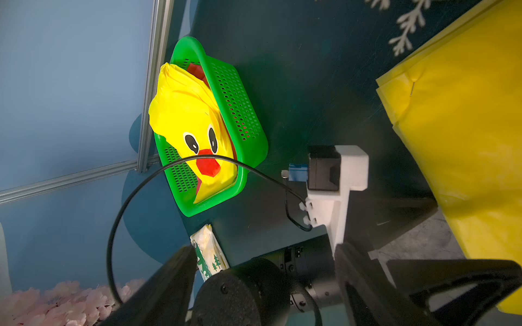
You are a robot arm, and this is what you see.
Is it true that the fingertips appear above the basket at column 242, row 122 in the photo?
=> no
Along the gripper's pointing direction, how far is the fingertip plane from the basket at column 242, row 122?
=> 0.242 metres
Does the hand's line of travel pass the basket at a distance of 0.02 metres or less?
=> no
